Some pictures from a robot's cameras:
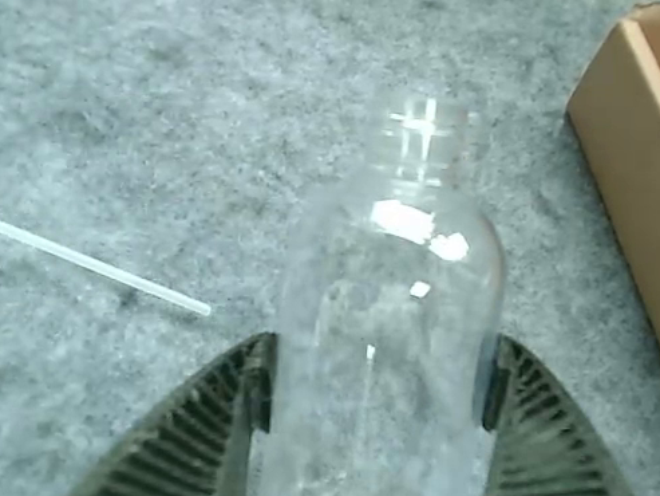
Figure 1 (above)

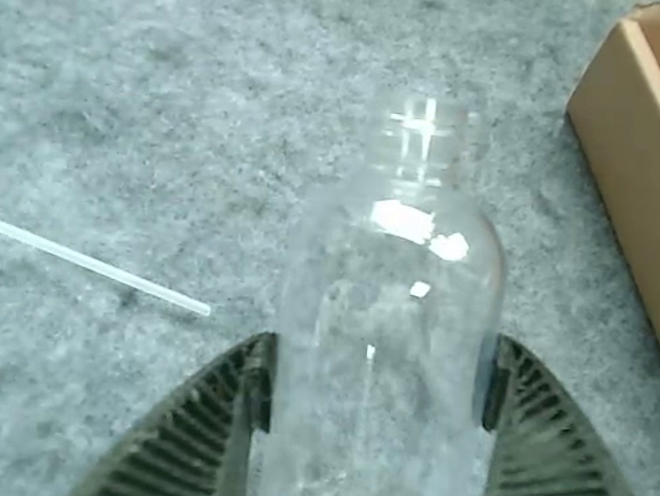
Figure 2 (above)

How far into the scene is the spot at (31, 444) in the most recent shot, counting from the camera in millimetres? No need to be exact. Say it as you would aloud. One hundred fifty-three millimetres
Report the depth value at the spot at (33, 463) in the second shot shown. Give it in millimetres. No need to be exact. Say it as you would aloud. One hundred fifty-two millimetres
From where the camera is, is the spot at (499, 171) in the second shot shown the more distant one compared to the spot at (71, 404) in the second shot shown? Yes
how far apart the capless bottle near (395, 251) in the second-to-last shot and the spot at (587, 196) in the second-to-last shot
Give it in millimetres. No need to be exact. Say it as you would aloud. Ninety-six millimetres
